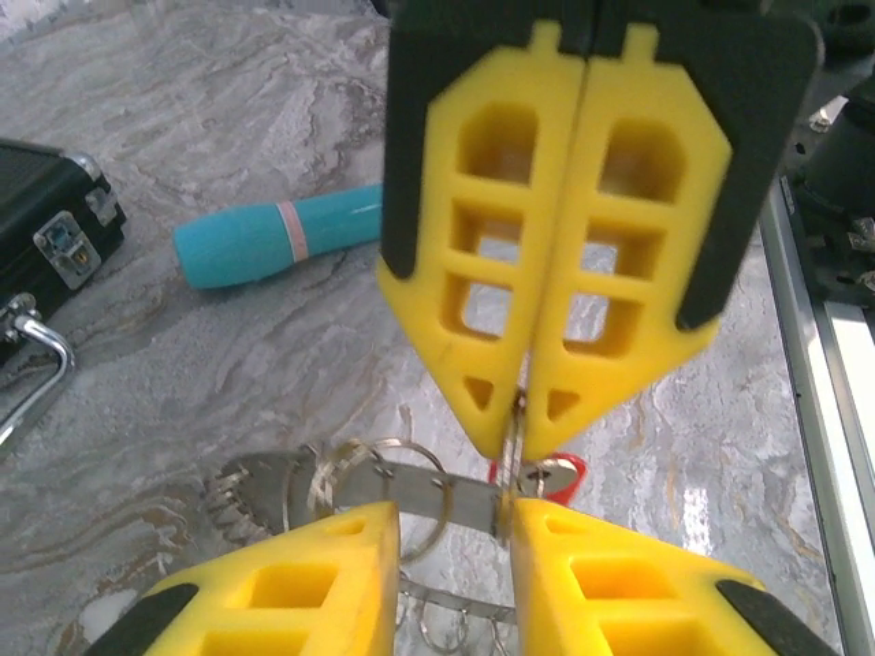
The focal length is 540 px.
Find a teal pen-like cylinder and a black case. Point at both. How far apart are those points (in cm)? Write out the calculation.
Teal pen-like cylinder: pixel (229, 246), depth ≈ 30.1 cm
Black case: pixel (62, 217), depth ≈ 29.7 cm
Difference across the image ≈ 9.4 cm
Depth difference = 30.1 - 29.7 = 0.4 cm
Distance = √(difference across the image² + depth difference²) = √(9.4² + 0.4²) = 9.4 cm
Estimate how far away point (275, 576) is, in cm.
7.2
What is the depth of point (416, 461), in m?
0.26
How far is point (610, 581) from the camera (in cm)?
7.2
